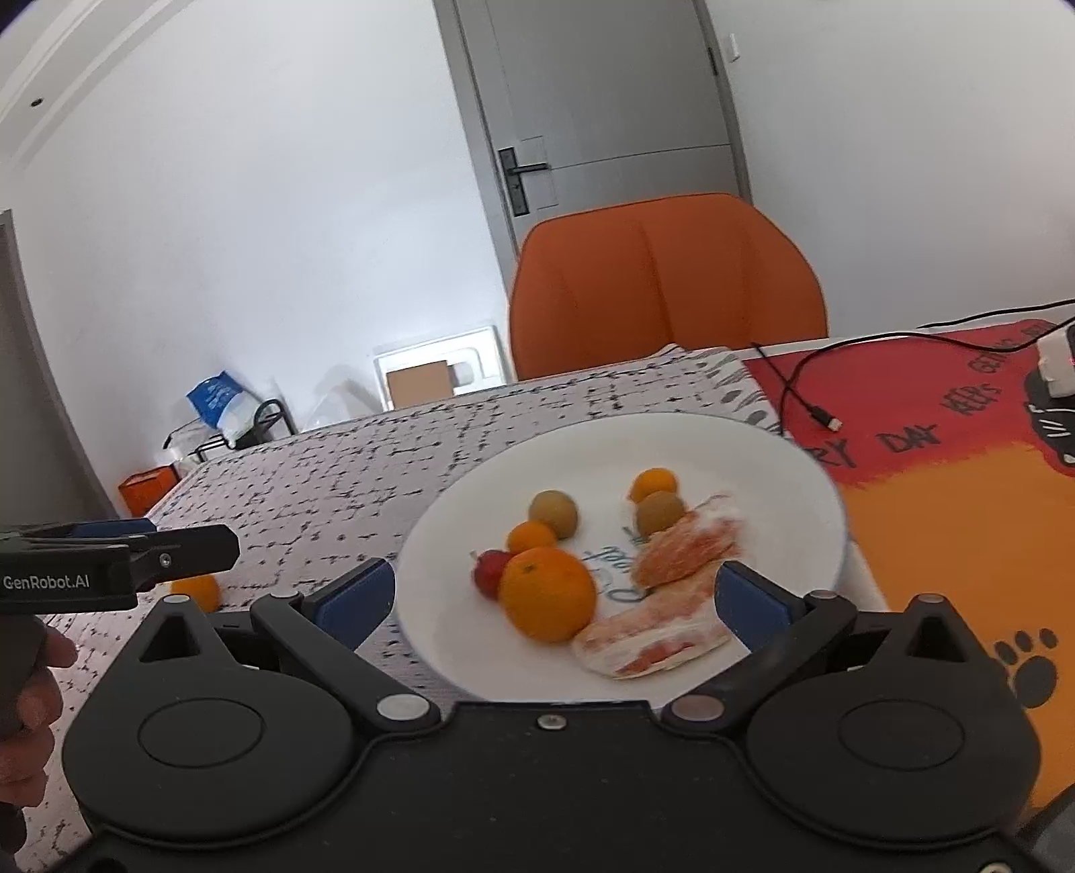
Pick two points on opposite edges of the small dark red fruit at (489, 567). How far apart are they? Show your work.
True size ≈ 2.1 cm
Edges: (481, 592), (496, 550)
Apparent size = √((496 − 481)² + (592 − 550)²) = 45 px
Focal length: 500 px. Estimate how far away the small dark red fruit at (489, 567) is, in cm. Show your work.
Depth = focal length × true size / apparent size = 500 × 2.1 / 45 = 23.3 cm
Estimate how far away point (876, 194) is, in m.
0.748
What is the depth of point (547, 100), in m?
1.314
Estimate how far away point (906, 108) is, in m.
0.540
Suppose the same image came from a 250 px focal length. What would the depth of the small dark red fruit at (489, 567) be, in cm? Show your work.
Depth = focal length × true size / apparent size = 250 × 2.1 / 45 = 11.7 cm
